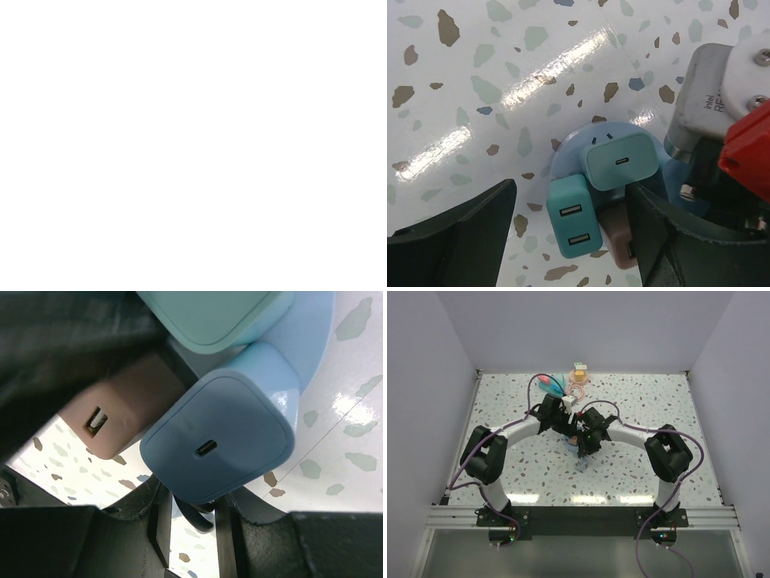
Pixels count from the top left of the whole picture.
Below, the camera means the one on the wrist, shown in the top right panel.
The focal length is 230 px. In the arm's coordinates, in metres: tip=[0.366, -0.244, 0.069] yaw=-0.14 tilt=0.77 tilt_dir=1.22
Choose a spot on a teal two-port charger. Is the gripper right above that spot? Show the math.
Teal two-port charger: pixel (573, 222)
Where the gripper would land: (569, 183)
Gap right in the picture ≈ -0.002 m
Gap up in the picture ≈ -0.017 m
Picture right, in the arm's axes = (cos(yaw), sin(yaw)) = (cos(-0.14), sin(-0.14)) = (0.990, -0.140)
Picture up, in the arm's axes = (-sin(yaw), cos(yaw)) = (0.140, 0.990)
Move = gap right * picture right + gap up * picture up = -0.002 * (0.990, -0.140) + (-0.017) * (0.140, 0.990) = (-0.004, -0.017) m
Goal = tip + move = (0.366, -0.244) + (-0.004, -0.017) = (0.362, -0.261) m
Distance to move = sqrt((-0.004)^2 + (-0.017)^2) = 0.017 m
Lined up (within 0.02 m)? 0.017 < 0.02, so yes
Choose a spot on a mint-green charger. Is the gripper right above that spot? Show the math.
Mint-green charger: pixel (620, 162)
Where the gripper would land: (569, 183)
Gap right in the picture ≈ 0.026 m
Gap up in the picture ≈ 0.016 m
Picture right, in the arm's axes = (cos(yaw), sin(yaw)) = (cos(-0.14), sin(-0.14)) = (0.990, -0.140)
Picture up, in the arm's axes = (-sin(yaw), cos(yaw)) = (0.140, 0.990)
Move = gap right * picture right + gap up * picture up = 0.026 * (0.990, -0.140) + 0.016 * (0.140, 0.990) = (0.028, 0.012) m
Goal = tip + move = (0.366, -0.244) + (0.028, 0.012) = (0.394, -0.232) m
Distance to move = sqrt(0.028^2 + 0.012^2) = 0.030 m
Lined up (within 0.02 m)? 0.030 >= 0.02, so no
